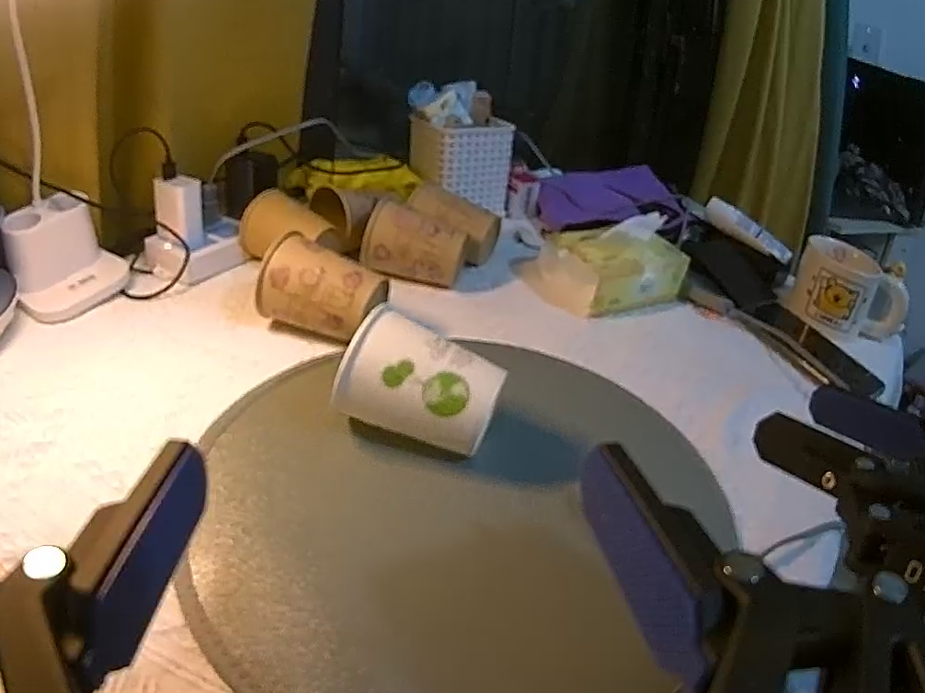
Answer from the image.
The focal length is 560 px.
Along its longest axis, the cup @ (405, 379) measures 8.5 centimeters.
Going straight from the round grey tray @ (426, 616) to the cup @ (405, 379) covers 12.3 centimeters.
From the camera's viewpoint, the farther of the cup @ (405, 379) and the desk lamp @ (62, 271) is the desk lamp.
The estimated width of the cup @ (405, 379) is 5.8 centimeters.
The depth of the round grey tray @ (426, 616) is 22.2 centimeters.
